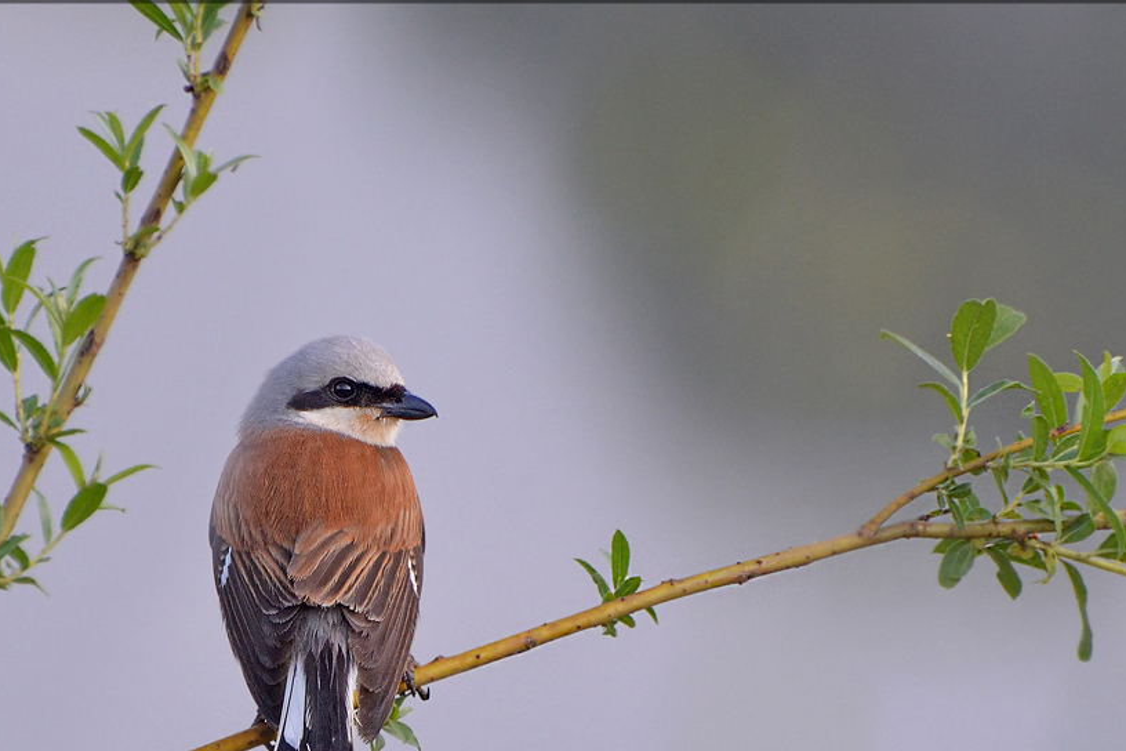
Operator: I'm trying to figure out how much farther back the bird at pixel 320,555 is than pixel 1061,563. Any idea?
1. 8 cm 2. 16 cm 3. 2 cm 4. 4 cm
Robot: 2
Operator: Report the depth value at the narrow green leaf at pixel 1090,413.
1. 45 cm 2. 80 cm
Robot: 1
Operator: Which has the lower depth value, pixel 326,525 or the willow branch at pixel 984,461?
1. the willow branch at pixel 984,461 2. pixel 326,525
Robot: 1
